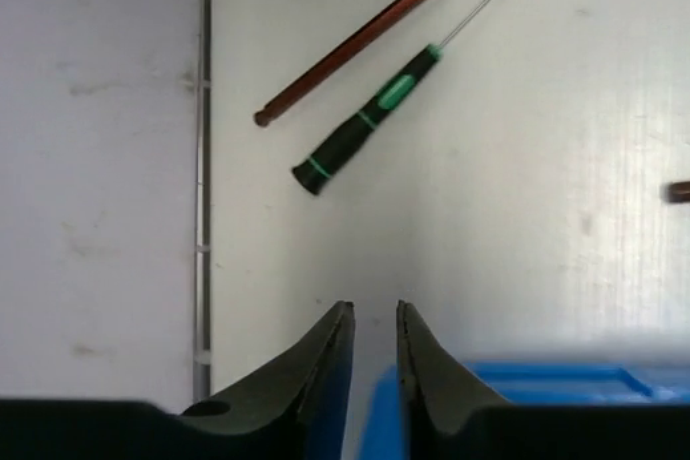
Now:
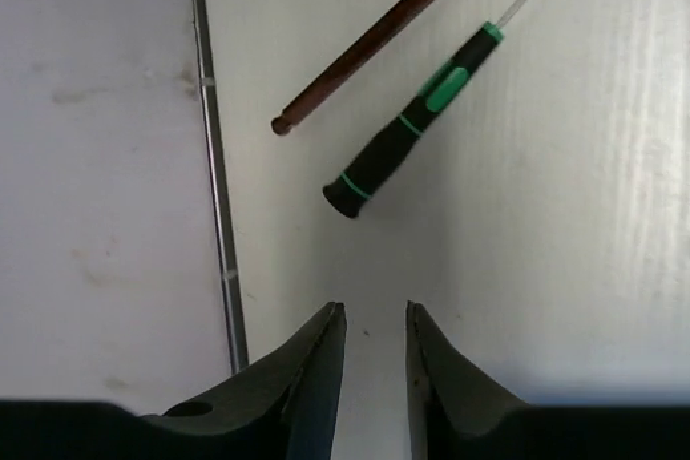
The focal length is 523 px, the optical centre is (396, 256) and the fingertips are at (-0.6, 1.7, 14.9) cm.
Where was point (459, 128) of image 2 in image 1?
[405, 126]
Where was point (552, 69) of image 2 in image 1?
[478, 85]
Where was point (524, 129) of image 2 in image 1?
[456, 129]
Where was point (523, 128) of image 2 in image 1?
[455, 128]
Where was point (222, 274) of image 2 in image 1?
[196, 247]
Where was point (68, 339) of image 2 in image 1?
[47, 308]
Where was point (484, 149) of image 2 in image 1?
[425, 143]
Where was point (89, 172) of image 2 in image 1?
[92, 155]
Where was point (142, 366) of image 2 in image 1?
[114, 334]
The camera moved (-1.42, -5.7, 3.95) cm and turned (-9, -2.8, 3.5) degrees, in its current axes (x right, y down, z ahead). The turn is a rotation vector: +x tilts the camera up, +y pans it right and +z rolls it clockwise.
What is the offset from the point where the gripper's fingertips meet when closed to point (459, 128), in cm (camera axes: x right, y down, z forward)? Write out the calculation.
In image 1: (405, 126)
Lens distortion: small
With the camera's turn undone = (405, 126) rotated by (9, 2.8, -3.5) degrees = (421, 33)
Parallax in y = 33 − 128 = -95 px
Pixels from centre = 33 − 256 = -223 px
Depth = (focal length × move down − pixels from centre × move ahead) / parallax = (523 × (-5.7) − (-223) × 3.95) / (-95) = (-2981.1 − (-880.85)) / (-95) = -2100.25 / (-95) = 22.1 cm
Right of the camera = (x − centre x) × depth / focal length = (459 − 396) × 22.1 / 523 = 2.7 cm
Down from the camera = (y − centre y) × depth / focal length = (128 − 256) × 22.1 / 523 = -5.4 cm
From the fingertips = (right, down, depth) − fingertips = (2.7, -5.4, 22.1) − (-0.6, 1.7, 14.9) = (3.3, -7.1, 7.2) cm
If I closed now, would that point be between the fingertips? no
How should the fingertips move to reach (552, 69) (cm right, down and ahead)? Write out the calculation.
In image 1: (478, 85)
Lens distortion: small
With the camera's turn undone = (478, 85) rotated by (9, 2.8, -3.5) degrees = (497, -20)
Parallax in y = -20 − 69 = -89 px
Pixels from centre = -20 − 256 = -276 px
Depth = (focal length × move down − pixels from centre × move ahead) / parallax = (523 × (-5.7) − (-276) × 3.95) / (-89) = (-2981.1 − (-1090.2)) / (-89) = -1890.9 / (-89) = 21.2 cm
Right of the camera = (x − centre x) × depth / focal length = (552 − 396) × 21.2 / 523 = 6.3 cm
Down from the camera = (y − centre y) × depth / focal length = (69 − 256) × 21.2 / 523 = -7.6 cm
From the fingertips = (right, down, depth) − fingertips = (6.3, -7.6, 21.2) − (-0.6, 1.7, 14.9) = (6.9, -9.3, 6.3) cm
If I closed now, would that point be between the fingertips? no
